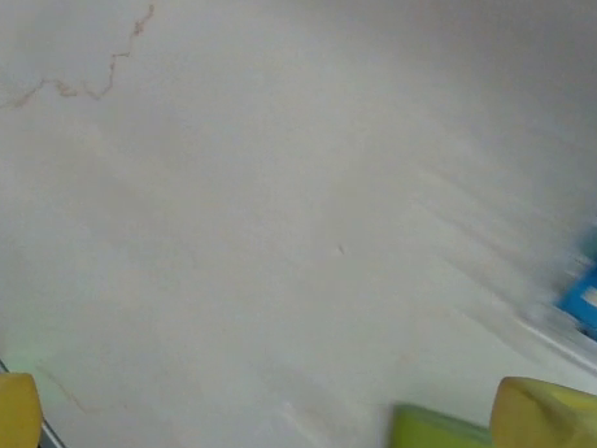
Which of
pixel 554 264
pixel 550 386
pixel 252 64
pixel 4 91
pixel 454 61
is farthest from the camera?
pixel 4 91

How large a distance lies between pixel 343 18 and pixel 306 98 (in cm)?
3.9

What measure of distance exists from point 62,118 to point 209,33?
9.9 centimetres

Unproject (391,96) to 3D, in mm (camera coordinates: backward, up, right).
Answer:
(-217, 54, 39)

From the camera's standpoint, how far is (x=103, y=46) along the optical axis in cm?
27.5

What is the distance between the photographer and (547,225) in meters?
0.192

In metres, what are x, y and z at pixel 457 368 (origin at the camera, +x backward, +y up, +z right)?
(-0.195, -0.054, 0.059)

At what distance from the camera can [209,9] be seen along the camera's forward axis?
0.255 meters

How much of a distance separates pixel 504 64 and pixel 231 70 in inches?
4.75

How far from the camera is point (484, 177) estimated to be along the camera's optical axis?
0.201 m

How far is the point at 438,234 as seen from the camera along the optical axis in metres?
0.204

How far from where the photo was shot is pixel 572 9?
19.8cm

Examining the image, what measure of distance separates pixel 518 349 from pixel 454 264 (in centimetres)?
3.7

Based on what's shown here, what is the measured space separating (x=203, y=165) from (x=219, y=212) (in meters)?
0.025

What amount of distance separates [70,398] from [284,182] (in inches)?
6.11

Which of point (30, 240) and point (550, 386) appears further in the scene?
point (30, 240)

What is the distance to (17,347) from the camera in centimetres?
26.7

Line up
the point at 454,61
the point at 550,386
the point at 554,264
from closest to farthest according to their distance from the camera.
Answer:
the point at 550,386, the point at 554,264, the point at 454,61

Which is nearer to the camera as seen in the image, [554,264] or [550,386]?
[550,386]

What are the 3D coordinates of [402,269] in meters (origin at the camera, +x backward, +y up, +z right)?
(-0.206, -0.018, 0.041)

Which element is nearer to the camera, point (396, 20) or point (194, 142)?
point (396, 20)

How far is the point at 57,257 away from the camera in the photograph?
266 millimetres

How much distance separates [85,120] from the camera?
27.3 centimetres
